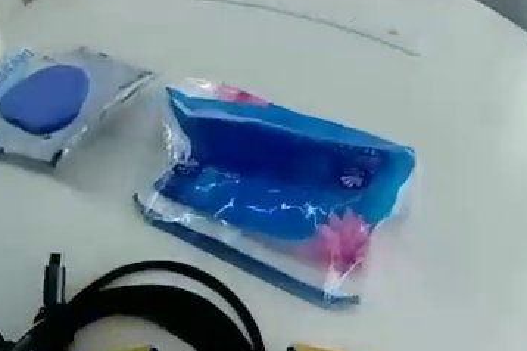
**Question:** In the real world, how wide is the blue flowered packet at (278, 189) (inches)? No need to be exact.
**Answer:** 3 inches

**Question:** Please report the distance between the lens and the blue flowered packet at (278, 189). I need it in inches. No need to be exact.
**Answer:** 6 inches

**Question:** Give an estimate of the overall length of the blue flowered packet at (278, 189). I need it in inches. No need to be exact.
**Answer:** 4 inches

